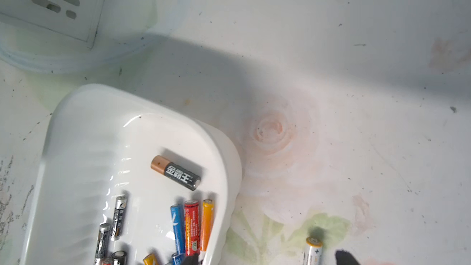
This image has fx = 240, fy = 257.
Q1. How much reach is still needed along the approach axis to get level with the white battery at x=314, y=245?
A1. 7.6 cm

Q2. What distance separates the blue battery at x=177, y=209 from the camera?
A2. 23.8 cm

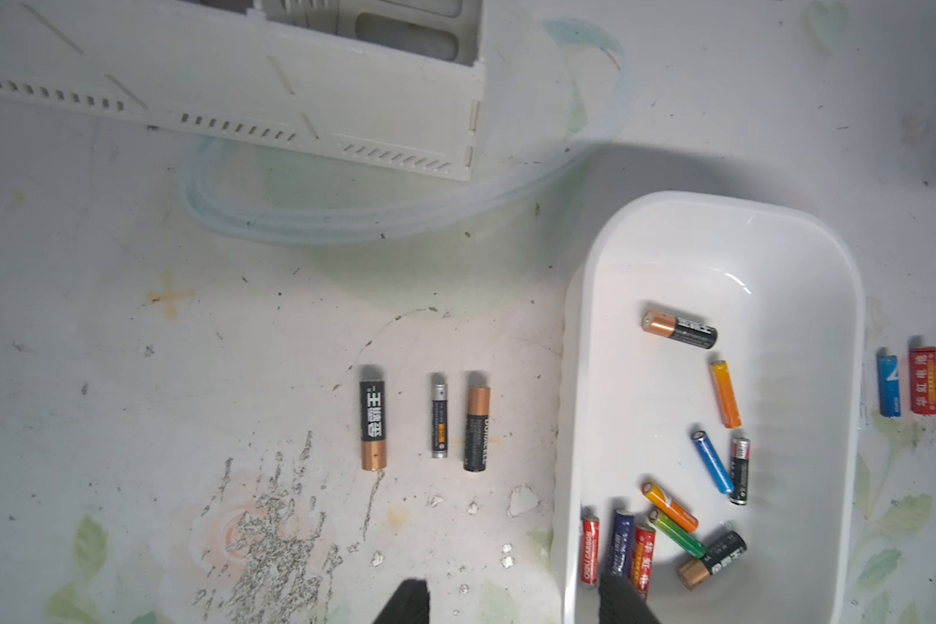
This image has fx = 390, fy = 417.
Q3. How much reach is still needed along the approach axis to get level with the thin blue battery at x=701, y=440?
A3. 14.8 cm

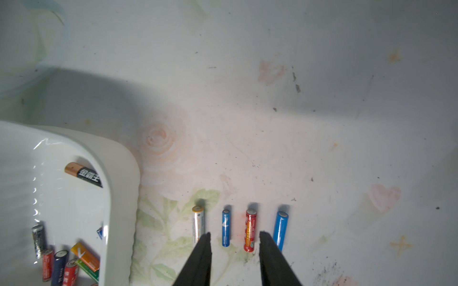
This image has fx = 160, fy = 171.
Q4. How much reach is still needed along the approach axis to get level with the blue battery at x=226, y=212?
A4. 8.3 cm

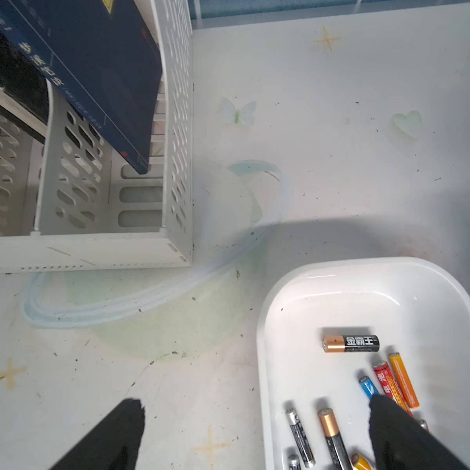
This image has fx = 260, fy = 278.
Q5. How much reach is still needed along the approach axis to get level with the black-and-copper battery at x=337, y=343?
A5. 11.2 cm

